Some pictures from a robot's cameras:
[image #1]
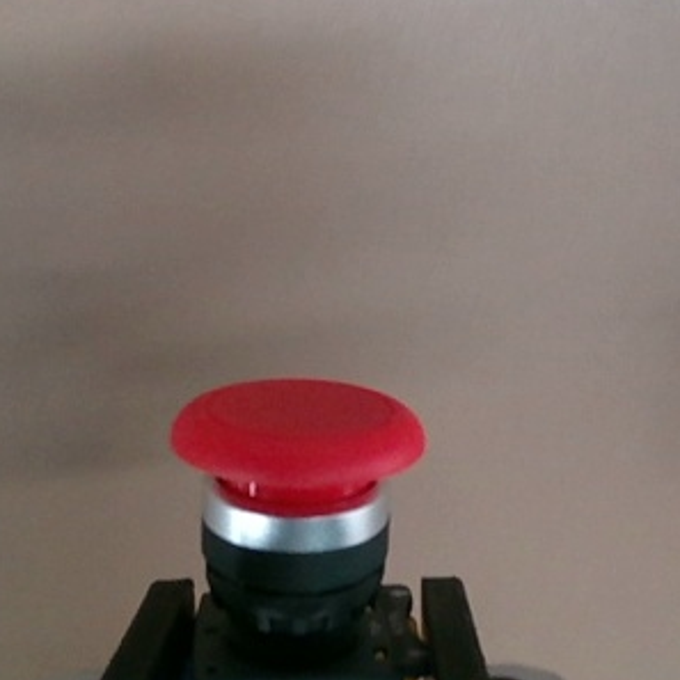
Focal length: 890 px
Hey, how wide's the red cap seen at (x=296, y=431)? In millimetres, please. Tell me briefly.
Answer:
About 39mm across.
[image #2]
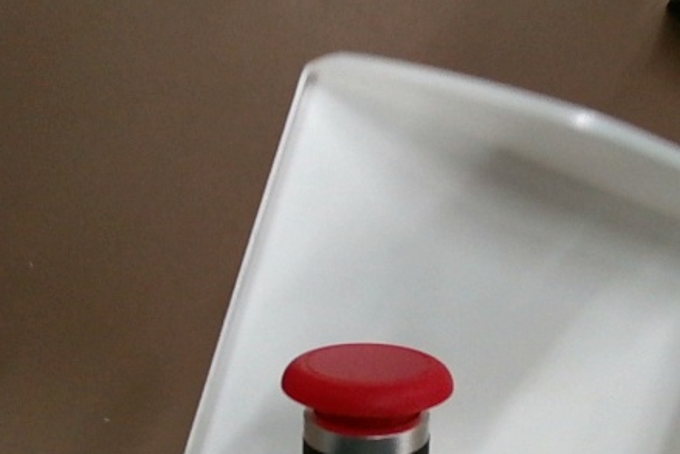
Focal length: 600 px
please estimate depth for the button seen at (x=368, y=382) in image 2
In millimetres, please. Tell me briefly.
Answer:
131mm.
